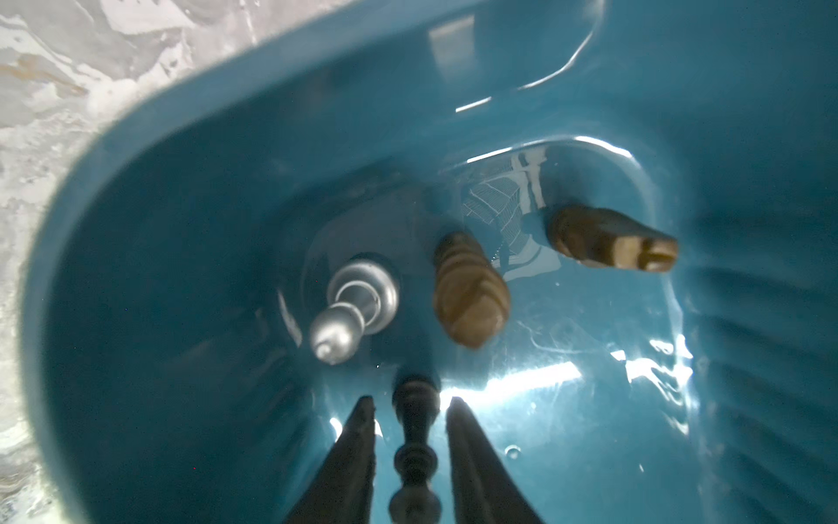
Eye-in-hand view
Estimate how far from the lens the golden metallic pawn at pixel (592, 235) is. -> 7.5 centimetres
Give me the in-plane correction for aiming the gripper at the golden metallic pawn at pixel (592, 235). -> 4.5 centimetres right; 5.7 centimetres up
